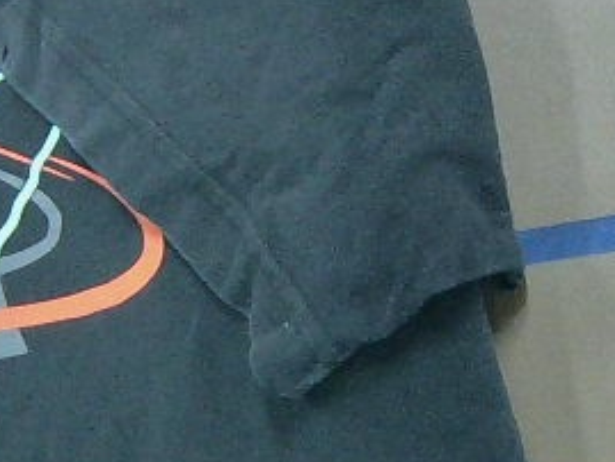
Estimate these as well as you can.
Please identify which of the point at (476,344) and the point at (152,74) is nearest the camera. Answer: the point at (476,344)
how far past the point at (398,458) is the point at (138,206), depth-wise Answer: 5.6 centimetres
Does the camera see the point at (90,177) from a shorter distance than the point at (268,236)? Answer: nope
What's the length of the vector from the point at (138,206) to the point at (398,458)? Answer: 11.7 centimetres
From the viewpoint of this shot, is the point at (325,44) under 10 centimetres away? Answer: nope
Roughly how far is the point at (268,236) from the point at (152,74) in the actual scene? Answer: 7.6 centimetres
